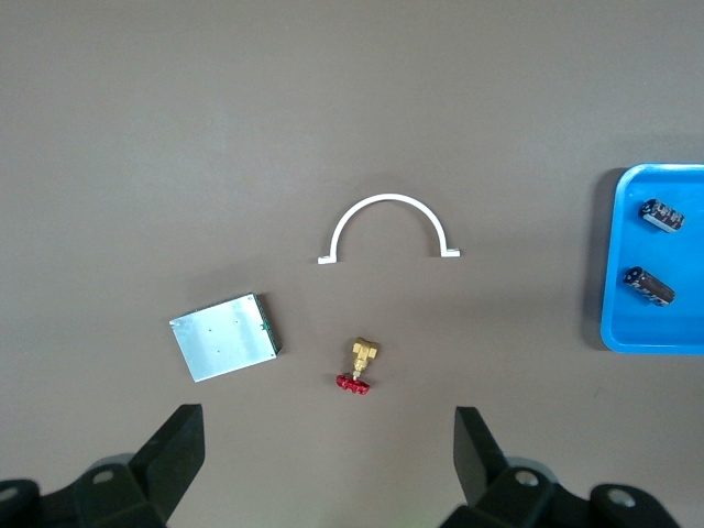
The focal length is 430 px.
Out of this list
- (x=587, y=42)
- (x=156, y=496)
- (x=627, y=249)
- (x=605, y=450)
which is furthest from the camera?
(x=605, y=450)

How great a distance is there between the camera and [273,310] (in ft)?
2.095

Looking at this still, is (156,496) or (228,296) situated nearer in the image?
(156,496)

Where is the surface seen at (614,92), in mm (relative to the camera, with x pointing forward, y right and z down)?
(576, 353, -240)

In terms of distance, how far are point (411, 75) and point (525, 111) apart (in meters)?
0.163

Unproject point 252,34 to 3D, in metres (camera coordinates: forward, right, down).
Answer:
(0.576, -0.140, -0.318)

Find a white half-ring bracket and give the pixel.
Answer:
(387,198)

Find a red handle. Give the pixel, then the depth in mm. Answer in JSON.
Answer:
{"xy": [353, 385], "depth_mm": 617}

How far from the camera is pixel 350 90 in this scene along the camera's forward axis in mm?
584

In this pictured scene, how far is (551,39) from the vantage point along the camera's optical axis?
56.6cm

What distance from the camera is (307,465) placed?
680 millimetres

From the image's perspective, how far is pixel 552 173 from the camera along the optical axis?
595mm

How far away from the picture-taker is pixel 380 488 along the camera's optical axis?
2.242 ft

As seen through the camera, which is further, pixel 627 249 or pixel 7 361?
pixel 7 361

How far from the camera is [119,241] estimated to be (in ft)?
2.058

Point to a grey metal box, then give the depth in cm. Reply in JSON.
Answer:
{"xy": [224, 336], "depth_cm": 60.7}

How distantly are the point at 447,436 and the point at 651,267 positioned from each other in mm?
392

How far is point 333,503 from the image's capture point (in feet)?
2.263

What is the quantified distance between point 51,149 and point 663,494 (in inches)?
42.09

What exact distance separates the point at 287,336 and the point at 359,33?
439 millimetres
